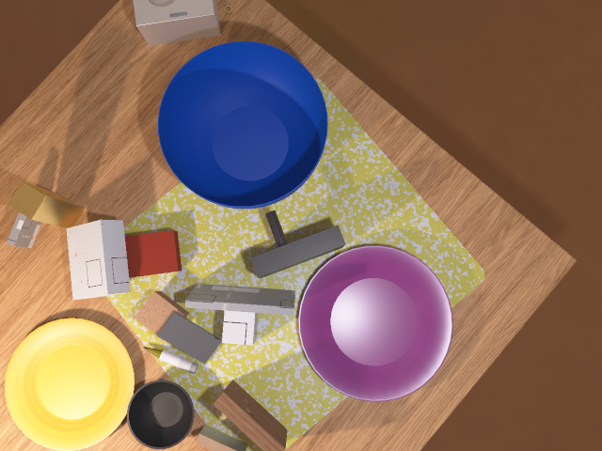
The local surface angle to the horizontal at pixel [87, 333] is 19°.
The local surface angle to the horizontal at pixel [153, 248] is 0°.
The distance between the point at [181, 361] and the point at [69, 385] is 183 millimetres.
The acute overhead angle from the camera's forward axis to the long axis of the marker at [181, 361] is 67°.
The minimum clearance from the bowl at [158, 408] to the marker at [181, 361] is 25 millimetres.
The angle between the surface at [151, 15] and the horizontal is 0°.
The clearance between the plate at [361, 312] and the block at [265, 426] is 96 millimetres.
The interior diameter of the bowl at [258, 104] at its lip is 243 millimetres.
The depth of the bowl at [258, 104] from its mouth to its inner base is 119 millimetres.
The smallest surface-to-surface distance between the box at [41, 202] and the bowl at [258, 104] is 167 millimetres.
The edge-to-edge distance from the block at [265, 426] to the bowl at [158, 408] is 42 millimetres.
